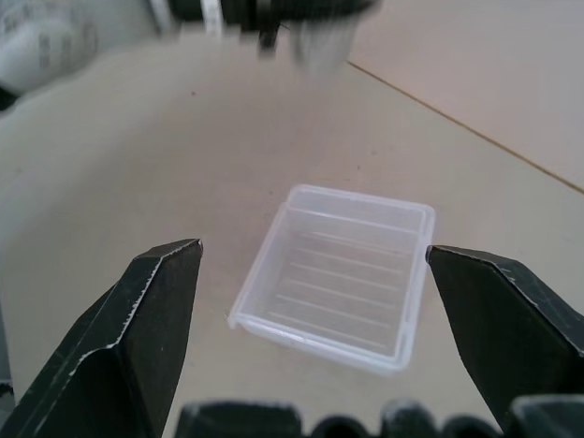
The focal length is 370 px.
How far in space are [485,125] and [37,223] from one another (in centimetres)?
40.1

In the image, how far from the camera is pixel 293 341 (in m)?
0.229

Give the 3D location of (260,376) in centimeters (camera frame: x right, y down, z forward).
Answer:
(-1.8, 9.2, 21.8)

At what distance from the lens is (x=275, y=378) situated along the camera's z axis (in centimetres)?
21.6

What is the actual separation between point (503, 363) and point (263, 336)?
0.580 feet

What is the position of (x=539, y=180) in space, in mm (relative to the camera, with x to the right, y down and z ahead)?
(181, -29, 273)

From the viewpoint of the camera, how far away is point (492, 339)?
0.248 ft

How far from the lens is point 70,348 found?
0.189 feet

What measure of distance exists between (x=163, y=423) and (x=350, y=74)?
37.6cm

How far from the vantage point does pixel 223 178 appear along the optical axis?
0.323 metres

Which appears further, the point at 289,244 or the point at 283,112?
the point at 283,112

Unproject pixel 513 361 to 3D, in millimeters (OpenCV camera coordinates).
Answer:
(42, 27, 70)

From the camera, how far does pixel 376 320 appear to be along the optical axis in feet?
0.750

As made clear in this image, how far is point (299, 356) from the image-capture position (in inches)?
8.75

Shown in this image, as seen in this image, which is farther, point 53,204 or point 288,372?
point 53,204

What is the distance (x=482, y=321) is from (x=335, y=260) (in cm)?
18.1

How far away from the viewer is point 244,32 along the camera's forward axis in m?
0.243

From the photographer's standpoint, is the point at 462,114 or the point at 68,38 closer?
the point at 68,38

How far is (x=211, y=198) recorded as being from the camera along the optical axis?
0.311 meters

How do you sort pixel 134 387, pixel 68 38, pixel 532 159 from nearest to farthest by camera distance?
pixel 134 387, pixel 68 38, pixel 532 159

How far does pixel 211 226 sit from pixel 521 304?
0.813 feet

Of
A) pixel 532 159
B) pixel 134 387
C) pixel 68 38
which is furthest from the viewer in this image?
pixel 532 159

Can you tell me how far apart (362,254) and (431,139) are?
12.7cm
